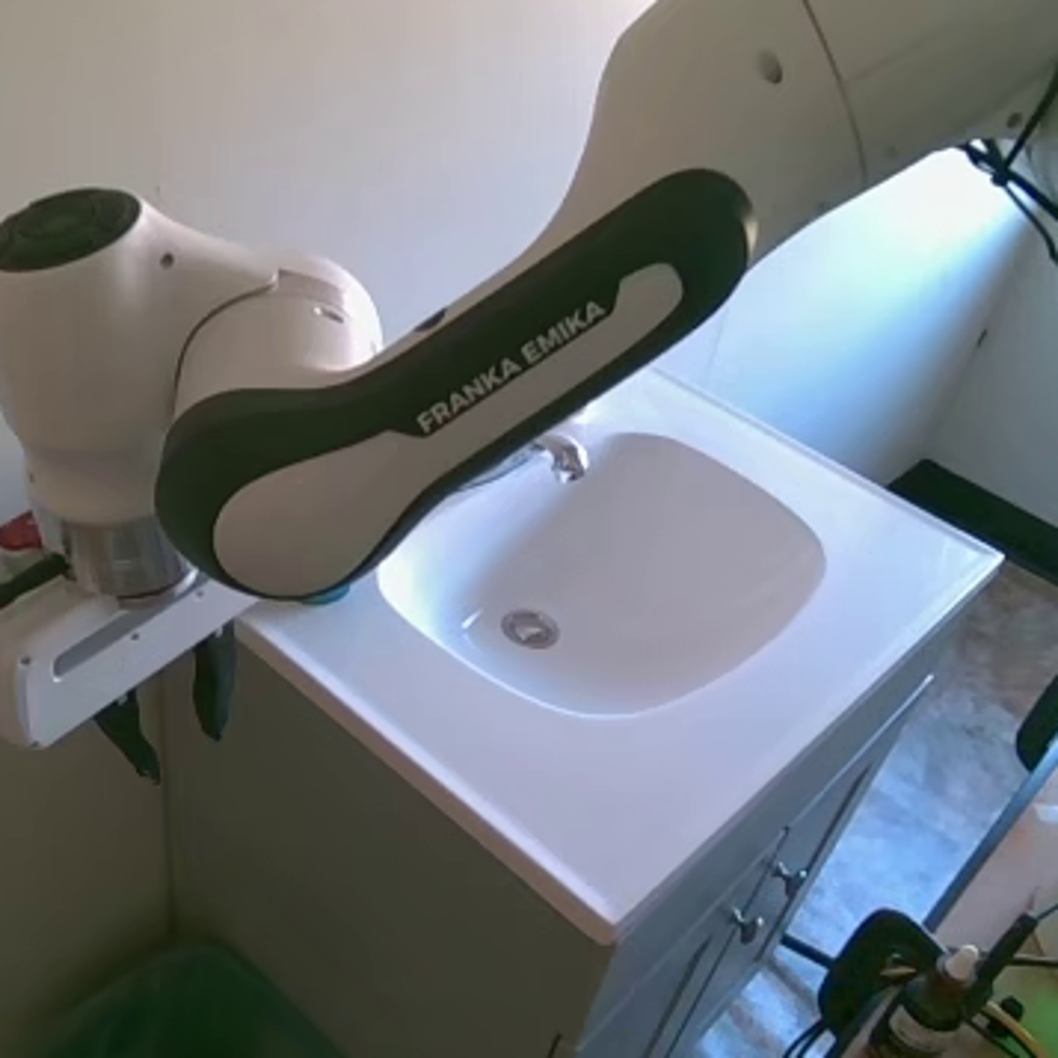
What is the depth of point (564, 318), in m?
0.431
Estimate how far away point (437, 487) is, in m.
0.466
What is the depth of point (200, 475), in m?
0.450
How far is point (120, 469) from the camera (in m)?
0.534
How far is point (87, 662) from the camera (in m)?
0.607
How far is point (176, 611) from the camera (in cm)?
64.0
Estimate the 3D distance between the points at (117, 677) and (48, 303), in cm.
22.0
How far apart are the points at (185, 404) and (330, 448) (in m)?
0.082
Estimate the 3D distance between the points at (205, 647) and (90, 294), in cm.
25.5
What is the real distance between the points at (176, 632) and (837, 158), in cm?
40.5
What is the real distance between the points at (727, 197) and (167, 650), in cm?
38.1
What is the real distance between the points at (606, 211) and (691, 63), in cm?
6.6
